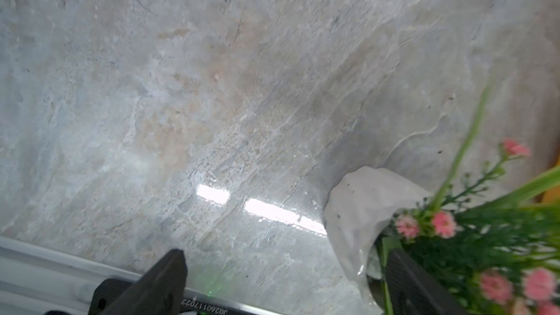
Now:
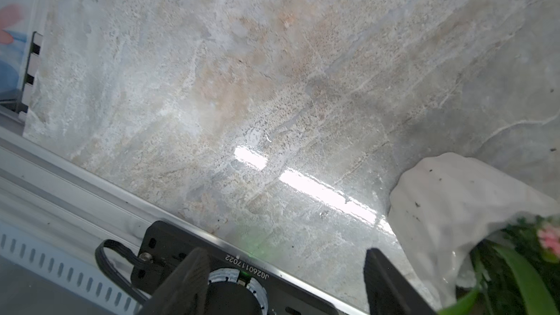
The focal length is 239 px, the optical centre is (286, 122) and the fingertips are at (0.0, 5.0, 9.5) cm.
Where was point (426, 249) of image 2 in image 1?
[345, 252]
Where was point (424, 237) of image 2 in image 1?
[344, 243]
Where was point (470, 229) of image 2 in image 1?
[369, 229]
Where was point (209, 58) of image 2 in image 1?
[148, 113]
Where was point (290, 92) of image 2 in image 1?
[227, 134]
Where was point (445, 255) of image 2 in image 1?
[357, 254]
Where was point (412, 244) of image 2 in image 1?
[338, 250]
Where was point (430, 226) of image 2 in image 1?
[346, 232]
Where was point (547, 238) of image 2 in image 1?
[400, 225]
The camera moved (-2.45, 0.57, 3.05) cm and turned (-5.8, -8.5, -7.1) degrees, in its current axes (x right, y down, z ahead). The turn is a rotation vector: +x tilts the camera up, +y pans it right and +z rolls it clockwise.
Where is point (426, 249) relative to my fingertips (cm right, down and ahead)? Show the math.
Match in image 1: (345, 252)
Lens distortion: small
Corrected for the turn = (345, 252) rotated by (5.8, 8.5, 7.1) degrees = (365, 235)
Parallax in x = 365 - 426 = -61 px
Pixels from centre = 365 - 286 = 79 px
Depth = (focal length * move right - pixels from centre * move ahead) / parallax = (239 * (-2.45) - 79 * 3.05) / (-61) = (-585.55 - 240.95) / (-61) = -826.5 / (-61) = 13.5 cm
Right of the camera: about 7.8 cm
Down from the camera: about 6.8 cm
From the fingertips = (right, down, depth) - fingertips = (7.8, 6.8, 13.5) - (0.0, 5.0, 9.5) = (7.8, 1.8, 4.0) cm
Would the fingertips close on that exact spot? no
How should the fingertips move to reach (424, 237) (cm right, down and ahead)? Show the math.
Match in image 1: (344, 243)
Lens distortion: small
Corrected for the turn = (344, 243) rotated by (5.8, 8.5, 7.1) degrees = (365, 227)
Parallax in x = 365 - 424 = -59 px
Pixels from centre = 365 - 286 = 79 px
Depth = (focal length * move right - pixels from centre * move ahead) / parallax = (239 * (-2.45) - 79 * 3.05) / (-59) = (-585.55 - 240.95) / (-59) = -826.5 / (-59) = 14.0 cm
Right of the camera: about 8.1 cm
Down from the camera: about 6.3 cm
From the fingertips = (right, down, depth) - fingertips = (8.1, 6.3, 14.0) - (0.0, 5.0, 9.5) = (8.1, 1.3, 4.5) cm
Would the fingertips close on that exact spot? no
